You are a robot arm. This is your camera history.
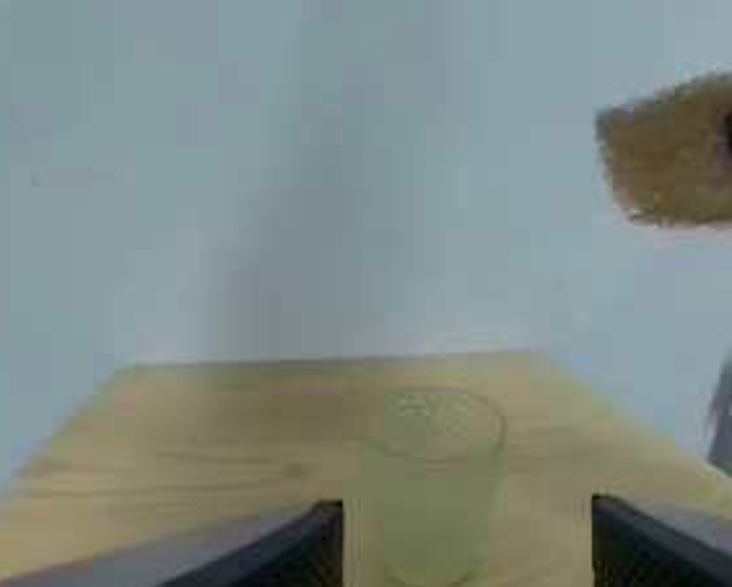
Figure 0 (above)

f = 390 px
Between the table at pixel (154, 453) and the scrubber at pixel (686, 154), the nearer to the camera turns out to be the scrubber.
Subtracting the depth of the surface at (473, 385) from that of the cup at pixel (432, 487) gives -30.6 cm.
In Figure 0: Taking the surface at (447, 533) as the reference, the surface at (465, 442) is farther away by 3.5 cm.
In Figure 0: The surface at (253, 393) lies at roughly 45.1 cm from the camera.
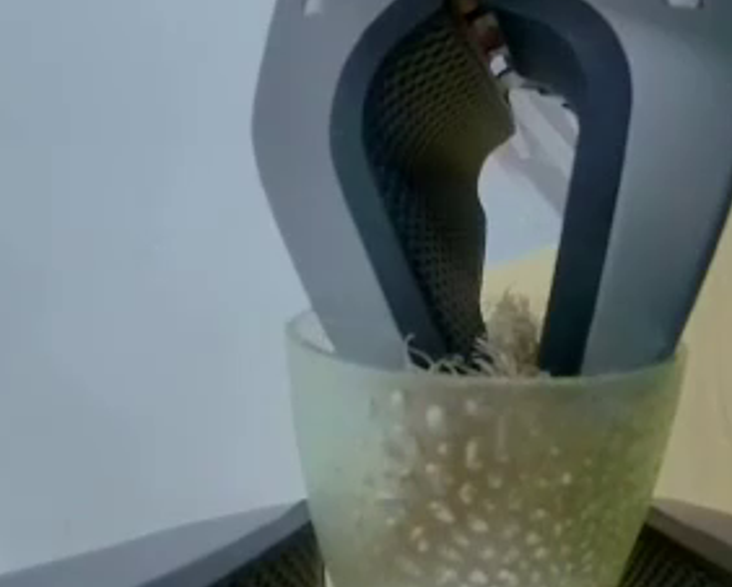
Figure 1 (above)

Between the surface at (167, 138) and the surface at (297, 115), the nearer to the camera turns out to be the surface at (297, 115).
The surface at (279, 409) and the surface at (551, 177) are 88.9 cm apart.
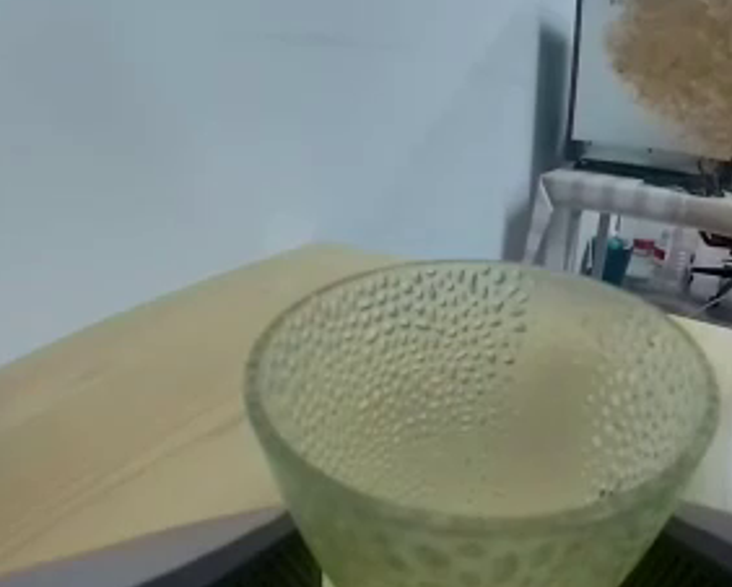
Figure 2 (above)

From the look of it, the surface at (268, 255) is 45.3 cm from the camera.
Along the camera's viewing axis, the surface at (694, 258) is 181.8 cm out.
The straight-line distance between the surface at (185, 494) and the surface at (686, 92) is 22.7 cm.
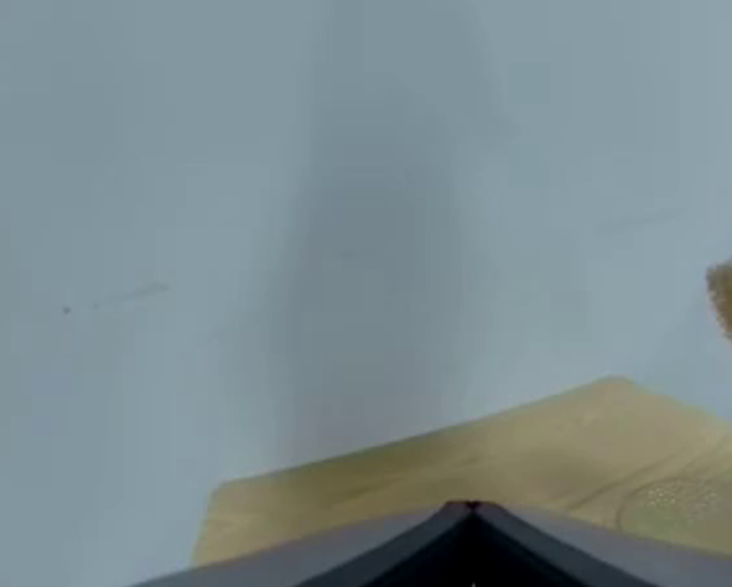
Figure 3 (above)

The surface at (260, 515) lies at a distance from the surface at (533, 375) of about 38.6 cm.
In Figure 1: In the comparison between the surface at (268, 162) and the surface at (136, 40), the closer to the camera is the surface at (268, 162).
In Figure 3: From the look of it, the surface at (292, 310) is 45.4 cm from the camera.
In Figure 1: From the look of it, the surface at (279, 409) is 47.3 cm from the camera.
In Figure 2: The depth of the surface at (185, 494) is 16.0 cm.
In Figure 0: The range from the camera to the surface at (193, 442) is 34.5 cm.
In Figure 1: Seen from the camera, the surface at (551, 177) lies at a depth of 95.1 cm.
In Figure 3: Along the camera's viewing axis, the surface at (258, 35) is 41.0 cm out.
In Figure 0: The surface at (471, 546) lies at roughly 17.5 cm from the camera.
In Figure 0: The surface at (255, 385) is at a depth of 47.0 cm.
